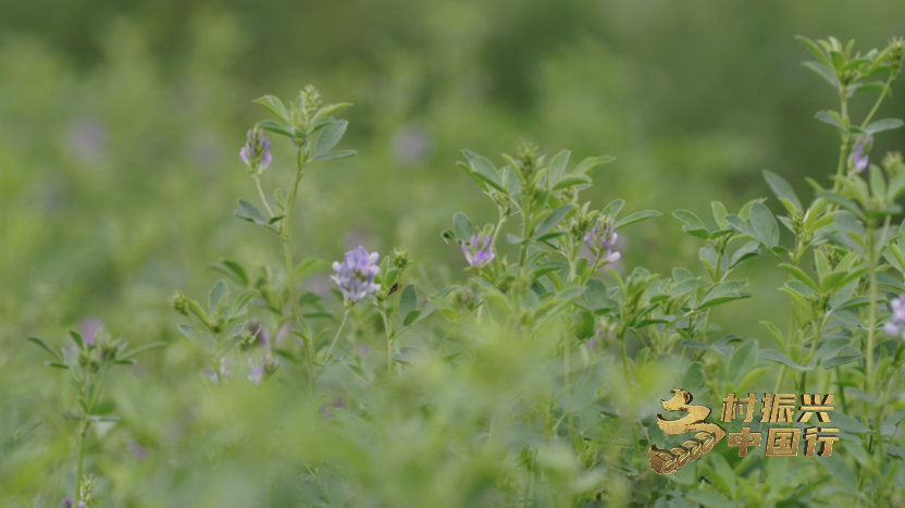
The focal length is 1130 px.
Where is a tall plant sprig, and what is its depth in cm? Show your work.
Pixel: (308, 150)
Endpoints: (308, 85), (310, 387)
Span in the image = √((310 − 308)² + (387 − 85)²) = 302 px
Physical span ≈ 13.4 cm
Depth = focal length × physical span ÷ span in the image = 1130 × 13.4 ÷ 302 = 50.1 cm
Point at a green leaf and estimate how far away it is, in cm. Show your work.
Pixel: (783, 359)
Endpoints: (760, 351), (810, 370)
Span in the image = √((810 − 760)² + (370 − 351)²) = 53 px
Physical span ≈ 2.3 cm
Depth = focal length × physical span ÷ span in the image = 1130 × 2.3 ÷ 53 = 49.0 cm
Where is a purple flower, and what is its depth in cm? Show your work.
Pixel: (357, 274)
Endpoints: (347, 302), (363, 247)
Span in the image = √((363 − 347)² + (302 − 247)²) = 57 px
Physical span ≈ 2.6 cm
Depth = focal length × physical span ÷ span in the image = 1130 × 2.6 ÷ 57 = 51.5 cm
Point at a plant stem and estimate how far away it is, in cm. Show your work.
Pixel: (292, 265)
Endpoints: (296, 146), (311, 392)
Span in the image = √((311 − 296)² + (392 − 146)²) = 246 px
Physical span ≈ 10.8 cm
Depth = focal length × physical span ÷ span in the image = 1130 × 10.8 ÷ 246 = 49.6 cm
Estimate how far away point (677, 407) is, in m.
0.469
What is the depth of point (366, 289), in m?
0.502
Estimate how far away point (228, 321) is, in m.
0.515
